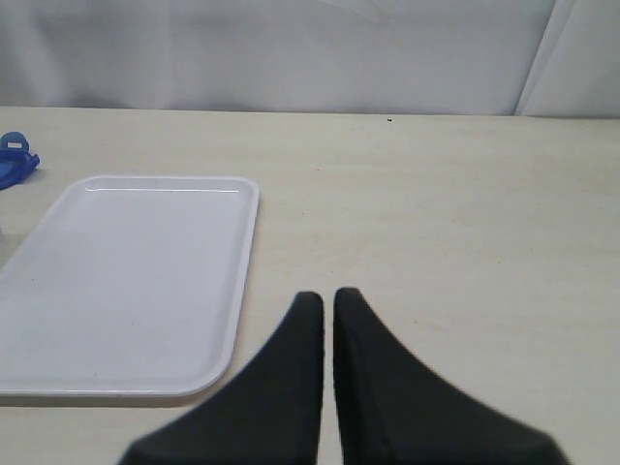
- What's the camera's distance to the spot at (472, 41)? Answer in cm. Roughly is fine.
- 63 cm
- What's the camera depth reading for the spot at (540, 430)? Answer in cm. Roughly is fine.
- 29 cm
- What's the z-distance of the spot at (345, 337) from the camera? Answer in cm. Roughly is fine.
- 9 cm
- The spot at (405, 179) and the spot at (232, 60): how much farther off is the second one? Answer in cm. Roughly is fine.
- 12 cm
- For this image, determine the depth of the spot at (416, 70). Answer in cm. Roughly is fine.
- 65 cm
